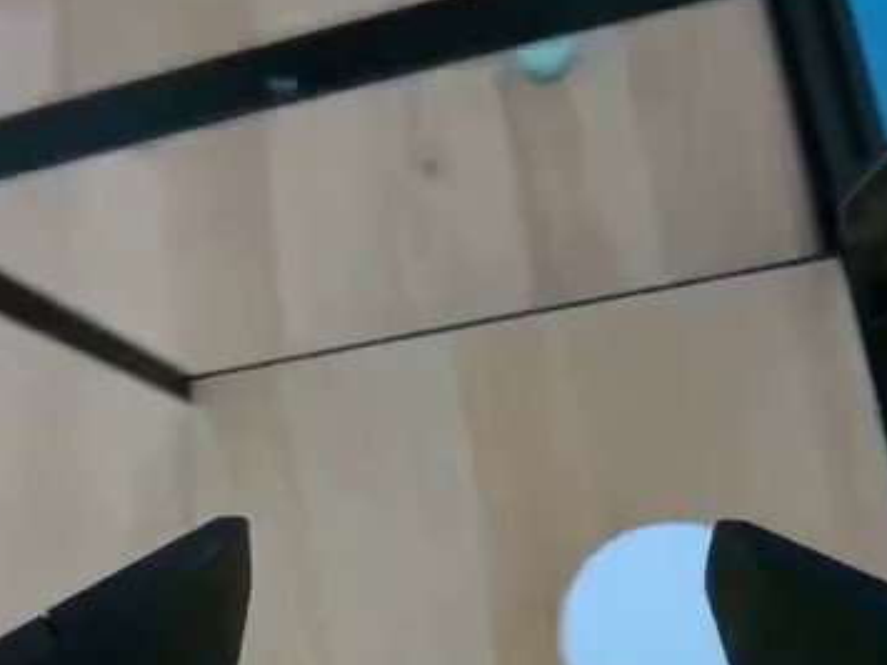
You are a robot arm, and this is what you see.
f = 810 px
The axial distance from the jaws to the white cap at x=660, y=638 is 4cm.
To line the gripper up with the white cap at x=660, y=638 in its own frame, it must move 4cm down.
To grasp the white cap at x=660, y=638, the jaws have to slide right.
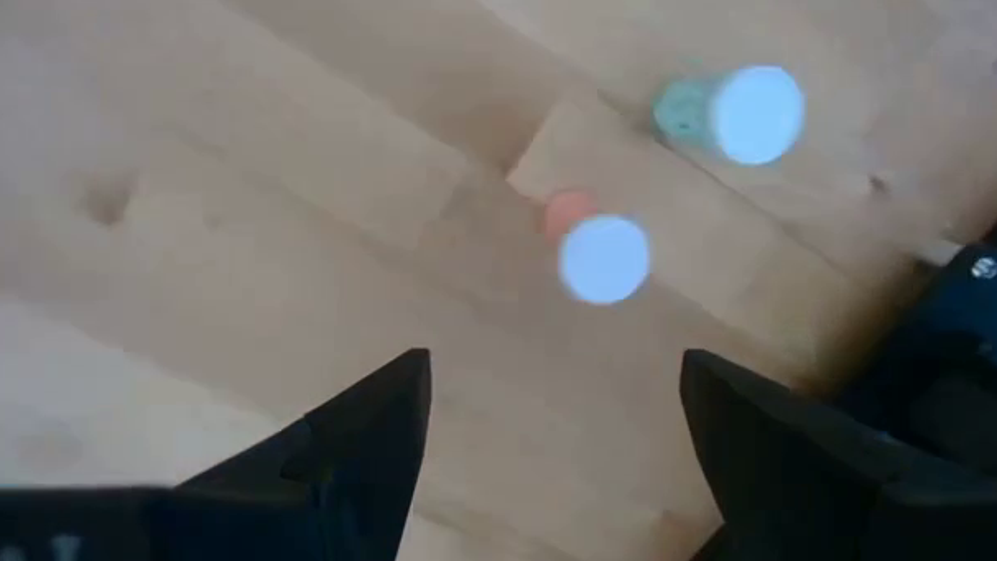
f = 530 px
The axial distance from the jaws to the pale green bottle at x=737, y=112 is 5cm.
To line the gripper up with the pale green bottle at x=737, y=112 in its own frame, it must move 5cm up.
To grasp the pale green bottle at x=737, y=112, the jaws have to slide right.
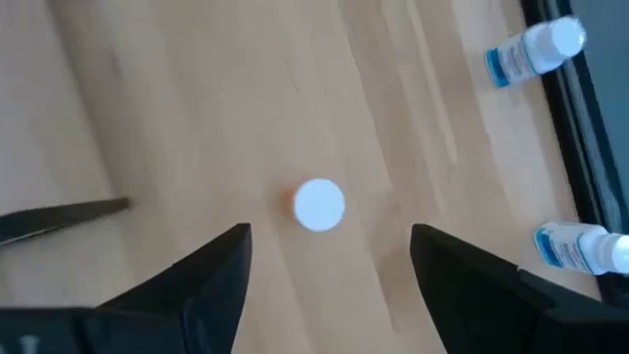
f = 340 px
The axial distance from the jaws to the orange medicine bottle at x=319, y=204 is 17cm.
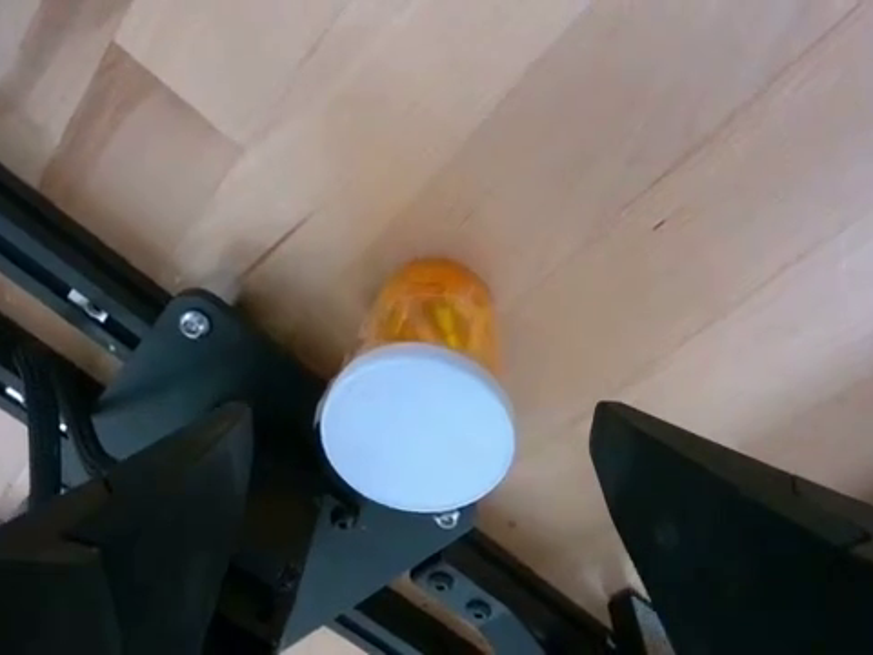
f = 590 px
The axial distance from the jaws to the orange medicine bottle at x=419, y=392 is 2cm.
